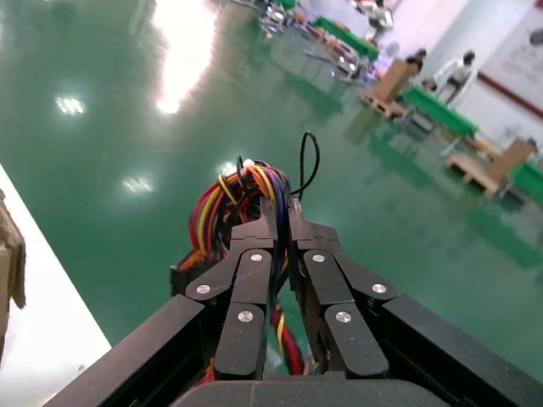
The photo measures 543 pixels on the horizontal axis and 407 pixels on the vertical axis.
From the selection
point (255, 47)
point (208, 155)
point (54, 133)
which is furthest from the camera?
point (255, 47)

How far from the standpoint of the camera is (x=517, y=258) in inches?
156.89

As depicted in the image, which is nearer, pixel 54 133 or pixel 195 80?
pixel 54 133

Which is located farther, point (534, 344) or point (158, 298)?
point (534, 344)

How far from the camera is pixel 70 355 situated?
1.773 feet

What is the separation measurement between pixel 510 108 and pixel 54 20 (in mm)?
6100

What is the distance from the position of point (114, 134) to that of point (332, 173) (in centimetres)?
188.1

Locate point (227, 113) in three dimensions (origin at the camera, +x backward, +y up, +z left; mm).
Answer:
(-3204, 785, 383)

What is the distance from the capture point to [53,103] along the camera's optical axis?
2.119 meters

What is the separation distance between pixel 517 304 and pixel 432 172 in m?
2.109

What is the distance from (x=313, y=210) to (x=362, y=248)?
43.8 centimetres

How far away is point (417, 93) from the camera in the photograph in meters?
5.566

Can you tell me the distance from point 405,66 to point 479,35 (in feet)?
4.505

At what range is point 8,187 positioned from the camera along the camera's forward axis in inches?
28.24

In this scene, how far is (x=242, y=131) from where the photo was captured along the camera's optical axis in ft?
10.186

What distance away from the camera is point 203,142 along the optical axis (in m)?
2.654

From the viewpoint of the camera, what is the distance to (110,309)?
1.405 meters

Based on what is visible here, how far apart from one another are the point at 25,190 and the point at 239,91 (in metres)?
2.485

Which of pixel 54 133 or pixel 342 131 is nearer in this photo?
pixel 54 133

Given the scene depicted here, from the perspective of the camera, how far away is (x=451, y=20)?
5800 mm

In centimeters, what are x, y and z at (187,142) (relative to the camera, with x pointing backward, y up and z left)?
(-255.0, 42.8, 58.9)

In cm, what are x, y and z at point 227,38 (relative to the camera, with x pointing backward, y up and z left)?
(-483.1, 216.5, 57.8)

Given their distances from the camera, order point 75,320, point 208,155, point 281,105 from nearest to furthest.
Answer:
1. point 75,320
2. point 208,155
3. point 281,105
